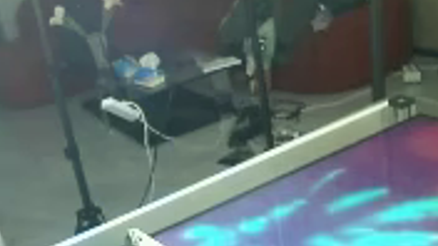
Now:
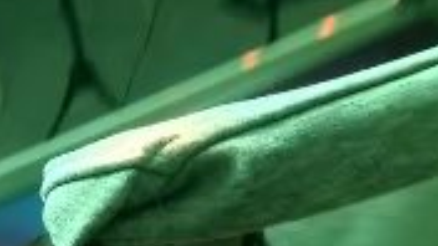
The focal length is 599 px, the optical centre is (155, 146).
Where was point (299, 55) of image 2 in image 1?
[296, 150]
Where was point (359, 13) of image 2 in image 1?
[350, 113]
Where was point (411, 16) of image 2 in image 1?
[400, 113]
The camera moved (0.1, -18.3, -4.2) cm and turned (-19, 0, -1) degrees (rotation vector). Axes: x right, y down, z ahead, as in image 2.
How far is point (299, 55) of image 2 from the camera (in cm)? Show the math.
In image 1: (296, 150)
Lens distortion: small
Without the rotation = (296, 150) rotated by (19, 0, 1) degrees = (305, -53)
Shift in y = -53 - 55 = -108 px
Pixels from centre = -53 - 146 = -199 px
Depth = (focal length * move down - pixels from centre * move ahead) / shift = (599 * (-18.3) - (-199) * (-4.2)) / (-108) = (-10961.7 - 835.8) / (-108) = -11797.5 / (-108) = 109.2 cm
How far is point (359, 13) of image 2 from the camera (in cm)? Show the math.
In image 1: (350, 113)
Lens distortion: small
Without the rotation = (350, 113) rotated by (19, 0, 1) degrees = (367, -94)
Shift in y = -94 - 13 = -107 px
Pixels from centre = -94 - 146 = -240 px
Depth = (focal length * move down - pixels from centre * move ahead) / shift = (599 * (-18.3) - (-240) * (-4.2)) / (-107) = (-10961.7 - 1008) / (-107) = -11969.7 / (-107) = 111.9 cm
